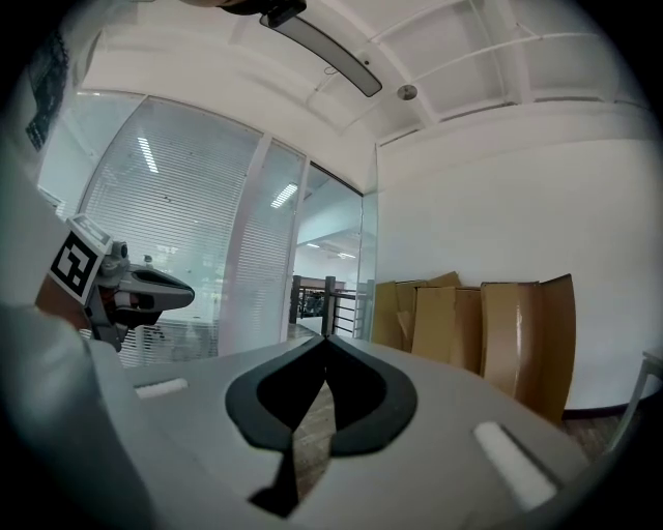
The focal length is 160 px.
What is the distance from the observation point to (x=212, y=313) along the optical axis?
79.7cm

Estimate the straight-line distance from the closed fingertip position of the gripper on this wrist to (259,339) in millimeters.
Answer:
1106

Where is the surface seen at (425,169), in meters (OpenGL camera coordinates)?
(1.123, 1.092, -1.530)

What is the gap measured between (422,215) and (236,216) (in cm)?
168.2

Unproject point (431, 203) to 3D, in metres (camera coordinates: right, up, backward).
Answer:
(1.051, 0.602, -1.409)

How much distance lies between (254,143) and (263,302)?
1.21m

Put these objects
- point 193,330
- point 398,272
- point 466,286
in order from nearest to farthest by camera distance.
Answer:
point 193,330
point 466,286
point 398,272

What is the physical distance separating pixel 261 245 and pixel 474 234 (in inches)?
67.91

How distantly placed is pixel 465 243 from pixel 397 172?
1310 millimetres

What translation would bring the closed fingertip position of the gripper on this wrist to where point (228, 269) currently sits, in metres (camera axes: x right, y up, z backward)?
(-0.628, -0.001, -0.763)

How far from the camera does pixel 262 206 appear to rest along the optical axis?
104.0 cm

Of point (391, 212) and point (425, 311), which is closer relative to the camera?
point (425, 311)

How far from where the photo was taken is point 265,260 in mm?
1048

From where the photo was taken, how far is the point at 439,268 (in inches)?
49.14

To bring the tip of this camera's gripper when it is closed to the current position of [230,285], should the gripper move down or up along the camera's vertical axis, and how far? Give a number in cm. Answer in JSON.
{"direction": "down", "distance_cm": 9.8}

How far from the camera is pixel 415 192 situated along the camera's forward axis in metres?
1.58

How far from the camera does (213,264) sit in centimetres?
82.3

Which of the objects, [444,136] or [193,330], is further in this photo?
[444,136]

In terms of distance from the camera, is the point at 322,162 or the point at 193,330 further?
the point at 322,162

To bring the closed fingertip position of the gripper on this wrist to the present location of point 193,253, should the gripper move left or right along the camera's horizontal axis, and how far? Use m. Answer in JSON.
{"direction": "left", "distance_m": 0.800}

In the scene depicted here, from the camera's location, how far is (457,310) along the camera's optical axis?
91.3cm

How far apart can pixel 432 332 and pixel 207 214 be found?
1.70m

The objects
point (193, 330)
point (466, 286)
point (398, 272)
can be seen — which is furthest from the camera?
point (398, 272)

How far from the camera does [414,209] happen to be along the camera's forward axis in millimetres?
1548

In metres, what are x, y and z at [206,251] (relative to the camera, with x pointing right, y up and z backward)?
(-0.746, 0.061, -0.796)

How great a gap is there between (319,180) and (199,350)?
1666 mm

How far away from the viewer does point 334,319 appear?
8.340 feet
